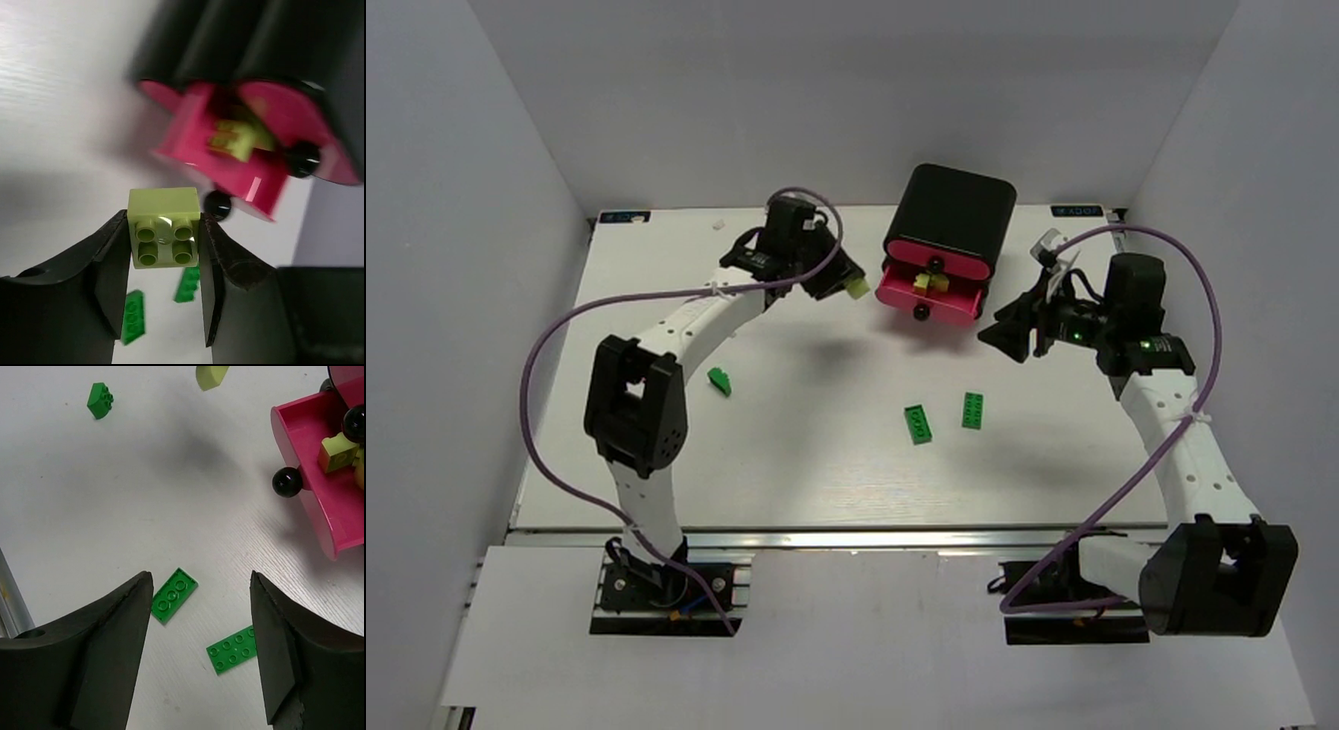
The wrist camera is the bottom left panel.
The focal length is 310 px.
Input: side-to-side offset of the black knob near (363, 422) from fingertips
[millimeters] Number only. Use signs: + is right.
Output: 125
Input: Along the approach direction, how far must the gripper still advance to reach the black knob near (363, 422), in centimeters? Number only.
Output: 15.0
